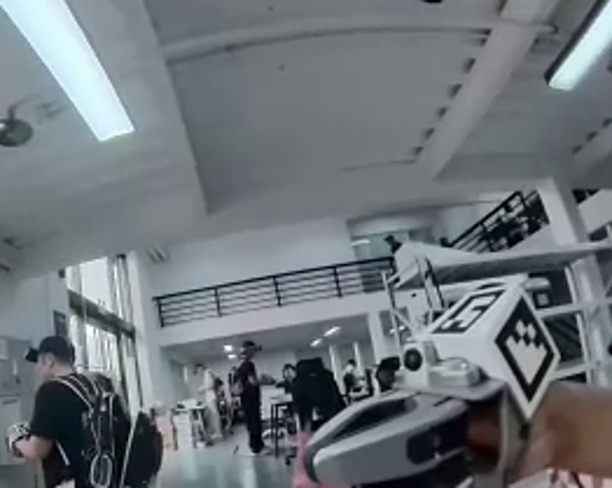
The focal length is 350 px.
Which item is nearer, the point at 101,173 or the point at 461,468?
the point at 461,468

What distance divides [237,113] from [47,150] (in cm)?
125.0

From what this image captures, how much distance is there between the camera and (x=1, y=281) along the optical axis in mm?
2418

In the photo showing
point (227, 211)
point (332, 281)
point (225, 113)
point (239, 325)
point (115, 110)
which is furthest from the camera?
point (332, 281)

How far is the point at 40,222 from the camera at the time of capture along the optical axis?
253.3 cm

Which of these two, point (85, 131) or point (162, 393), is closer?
point (85, 131)

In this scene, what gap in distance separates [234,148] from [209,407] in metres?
4.04

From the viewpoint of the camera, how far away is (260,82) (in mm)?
2192

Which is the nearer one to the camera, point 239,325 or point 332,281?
point 239,325

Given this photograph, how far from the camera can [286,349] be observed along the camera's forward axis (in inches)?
232.93

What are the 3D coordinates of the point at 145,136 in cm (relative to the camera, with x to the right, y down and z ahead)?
(-97.5, -75.4, 221.2)

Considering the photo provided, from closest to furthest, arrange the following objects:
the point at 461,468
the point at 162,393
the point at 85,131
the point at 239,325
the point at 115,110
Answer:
1. the point at 461,468
2. the point at 115,110
3. the point at 85,131
4. the point at 162,393
5. the point at 239,325

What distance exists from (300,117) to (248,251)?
3361 mm

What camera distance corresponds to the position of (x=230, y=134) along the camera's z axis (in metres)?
2.52

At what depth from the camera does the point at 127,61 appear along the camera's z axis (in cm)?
167.5

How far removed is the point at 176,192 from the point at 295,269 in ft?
10.13

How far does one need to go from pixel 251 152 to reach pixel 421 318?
5.712ft

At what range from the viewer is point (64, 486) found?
978 mm

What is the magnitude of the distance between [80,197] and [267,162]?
4.963 ft

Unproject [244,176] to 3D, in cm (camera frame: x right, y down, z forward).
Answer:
(-48.3, -56.7, 302.2)

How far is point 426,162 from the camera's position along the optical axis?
11.252 feet

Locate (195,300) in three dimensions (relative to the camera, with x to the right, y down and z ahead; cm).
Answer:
(-164.5, 81.8, 522.9)

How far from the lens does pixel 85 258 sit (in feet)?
8.92
